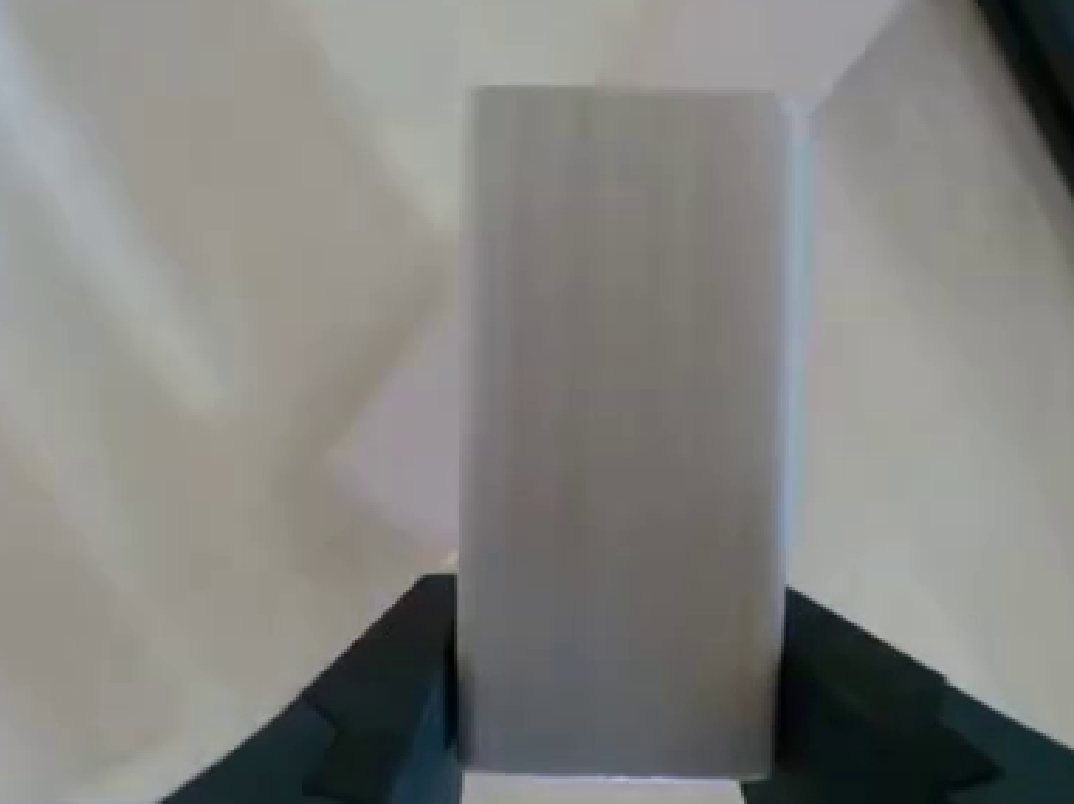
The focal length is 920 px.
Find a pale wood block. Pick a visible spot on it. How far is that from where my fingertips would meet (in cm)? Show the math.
Where the fingertips would meet: pixel (592, 628), depth ≈ 10.9 cm
Pale wood block: pixel (624, 385), depth ≈ 8.6 cm
Forward = object depth − fingertip depth = 8.6 − 10.9 = -2.3 cm
Right of the fingertips ≈ 0.1 cm
Down from the fingertips ≈ -2.7 cm
Distance = √(forward² + right² + down²) = √((-2.3)² + 0.1² + (-2.7)²) = 3.5 cm
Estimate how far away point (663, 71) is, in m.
0.162
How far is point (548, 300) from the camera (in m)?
0.086
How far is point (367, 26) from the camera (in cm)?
16.5
